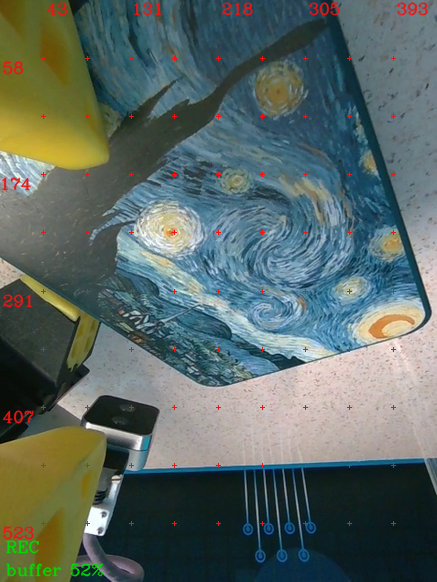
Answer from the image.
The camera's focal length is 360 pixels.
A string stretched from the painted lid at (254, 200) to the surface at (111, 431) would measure 15.4 centimeters.
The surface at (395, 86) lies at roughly 15.5 centimeters from the camera.
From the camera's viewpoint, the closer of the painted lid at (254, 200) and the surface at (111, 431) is the painted lid at (254, 200).
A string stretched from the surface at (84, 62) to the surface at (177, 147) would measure 3.0 centimeters.
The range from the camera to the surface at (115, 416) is 21.0 centimeters.
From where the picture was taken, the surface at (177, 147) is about 9.7 centimeters away.
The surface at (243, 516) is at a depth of 63.6 centimeters.
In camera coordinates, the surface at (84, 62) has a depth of 7.5 centimeters.
